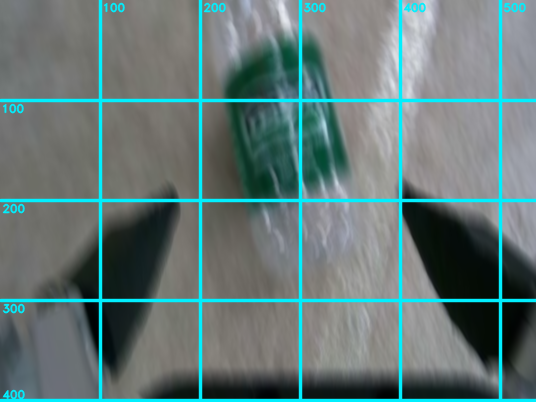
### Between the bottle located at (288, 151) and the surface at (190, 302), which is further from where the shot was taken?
the surface at (190, 302)

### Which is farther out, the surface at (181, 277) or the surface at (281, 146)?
the surface at (181, 277)

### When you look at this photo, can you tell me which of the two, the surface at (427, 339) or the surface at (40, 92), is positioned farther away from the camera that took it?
the surface at (427, 339)

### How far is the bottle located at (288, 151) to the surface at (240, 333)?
0.094 meters

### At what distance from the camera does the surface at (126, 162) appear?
0.153 meters

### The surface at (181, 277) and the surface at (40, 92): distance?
0.105 meters

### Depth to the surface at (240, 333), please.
0.167 meters

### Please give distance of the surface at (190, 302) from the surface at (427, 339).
0.184 meters

